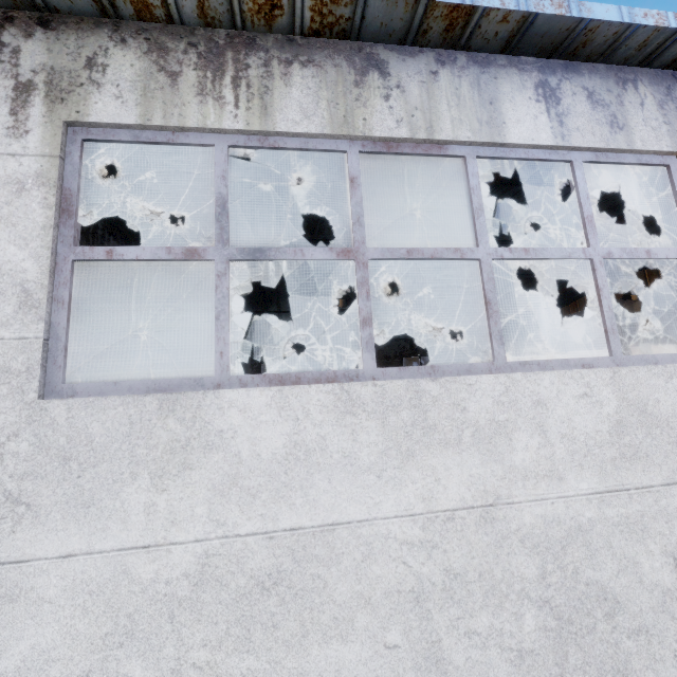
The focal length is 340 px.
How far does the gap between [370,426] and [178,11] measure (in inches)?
144

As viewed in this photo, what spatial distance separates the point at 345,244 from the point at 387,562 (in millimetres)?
7207

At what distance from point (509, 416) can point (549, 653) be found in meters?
1.62

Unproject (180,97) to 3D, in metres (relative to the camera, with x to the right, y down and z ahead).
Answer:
(-1.28, -1.95, 2.75)

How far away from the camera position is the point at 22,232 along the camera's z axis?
239 centimetres

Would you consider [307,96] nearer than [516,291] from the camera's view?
Yes

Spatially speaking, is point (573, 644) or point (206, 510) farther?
point (573, 644)

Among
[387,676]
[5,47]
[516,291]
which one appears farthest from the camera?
[516,291]

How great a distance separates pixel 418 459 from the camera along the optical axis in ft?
8.13

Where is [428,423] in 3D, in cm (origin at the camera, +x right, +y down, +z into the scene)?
(68, 64, 254)

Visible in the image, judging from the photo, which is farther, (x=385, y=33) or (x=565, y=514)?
(x=385, y=33)

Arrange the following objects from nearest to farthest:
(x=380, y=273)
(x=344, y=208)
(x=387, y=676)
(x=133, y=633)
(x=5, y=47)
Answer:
(x=133, y=633)
(x=387, y=676)
(x=5, y=47)
(x=344, y=208)
(x=380, y=273)

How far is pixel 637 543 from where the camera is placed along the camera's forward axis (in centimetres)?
259

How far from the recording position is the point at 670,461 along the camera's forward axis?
9.03 feet

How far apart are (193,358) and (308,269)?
437 cm

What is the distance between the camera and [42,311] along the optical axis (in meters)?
2.31

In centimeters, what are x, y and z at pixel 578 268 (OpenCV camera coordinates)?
(842, -247, 1189)

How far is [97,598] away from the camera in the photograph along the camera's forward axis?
6.77 ft

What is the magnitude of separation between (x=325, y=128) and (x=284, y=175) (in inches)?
95.0

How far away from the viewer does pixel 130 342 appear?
6148 mm

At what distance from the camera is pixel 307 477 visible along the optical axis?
2352 mm

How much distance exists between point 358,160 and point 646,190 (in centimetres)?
662

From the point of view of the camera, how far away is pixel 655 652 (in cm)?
246
